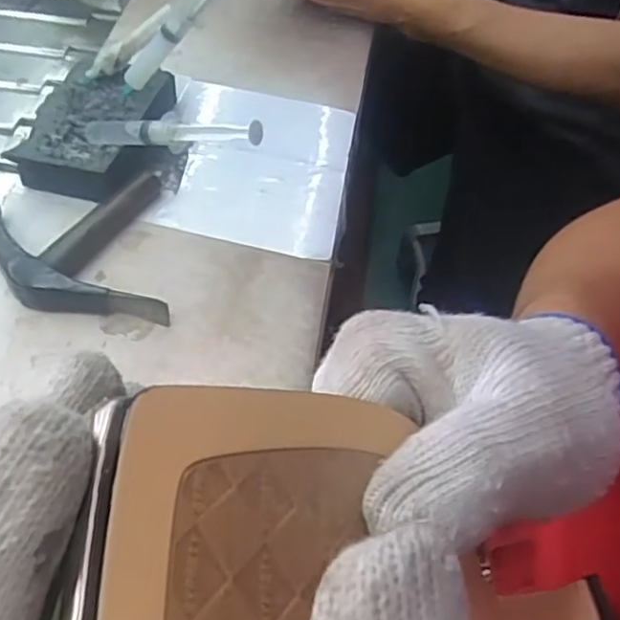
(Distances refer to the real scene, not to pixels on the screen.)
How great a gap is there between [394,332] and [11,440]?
128 millimetres

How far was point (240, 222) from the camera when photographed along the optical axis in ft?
1.620

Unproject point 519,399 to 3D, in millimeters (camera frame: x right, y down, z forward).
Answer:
(58, 24, 192)

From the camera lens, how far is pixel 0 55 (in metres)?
0.703

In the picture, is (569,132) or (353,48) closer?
(353,48)

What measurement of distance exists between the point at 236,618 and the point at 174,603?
15 mm

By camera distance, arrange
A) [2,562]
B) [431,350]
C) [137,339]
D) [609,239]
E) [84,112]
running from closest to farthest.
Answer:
[2,562]
[431,350]
[609,239]
[137,339]
[84,112]

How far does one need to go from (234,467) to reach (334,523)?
0.104 ft

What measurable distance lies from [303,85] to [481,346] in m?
0.449

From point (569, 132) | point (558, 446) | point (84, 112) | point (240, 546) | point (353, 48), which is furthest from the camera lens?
point (569, 132)

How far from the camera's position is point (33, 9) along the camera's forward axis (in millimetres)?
761

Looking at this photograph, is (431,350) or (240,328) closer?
(431,350)

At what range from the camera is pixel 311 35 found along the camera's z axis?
2.123 feet

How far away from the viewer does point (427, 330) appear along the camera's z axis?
0.712 ft

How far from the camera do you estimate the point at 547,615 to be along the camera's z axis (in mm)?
278

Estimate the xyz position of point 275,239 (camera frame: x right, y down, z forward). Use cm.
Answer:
(-2.5, -5.1, 48.7)

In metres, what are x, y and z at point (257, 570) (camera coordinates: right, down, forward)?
(-0.011, 0.052, 0.139)

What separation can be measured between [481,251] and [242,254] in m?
0.450

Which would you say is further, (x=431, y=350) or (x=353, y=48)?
(x=353, y=48)

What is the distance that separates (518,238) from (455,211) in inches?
3.26

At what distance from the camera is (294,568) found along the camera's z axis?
0.146 m

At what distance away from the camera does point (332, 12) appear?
0.654m

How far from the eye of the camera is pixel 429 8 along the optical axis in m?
0.605
